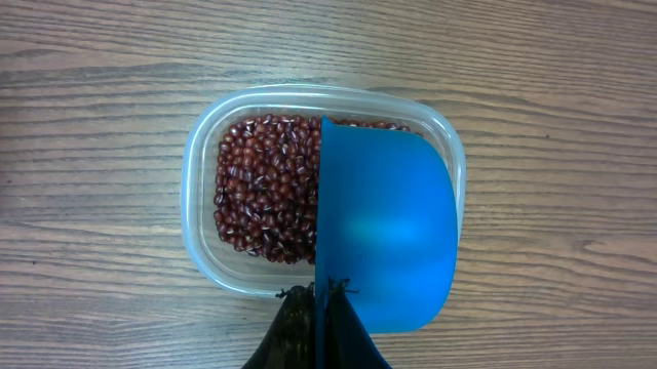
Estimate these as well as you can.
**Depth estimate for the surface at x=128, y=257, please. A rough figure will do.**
That's 10 in.

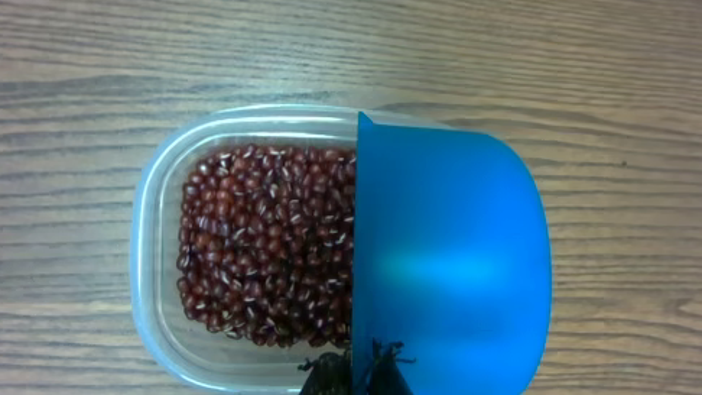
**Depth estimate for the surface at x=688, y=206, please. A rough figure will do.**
That's 12 in.

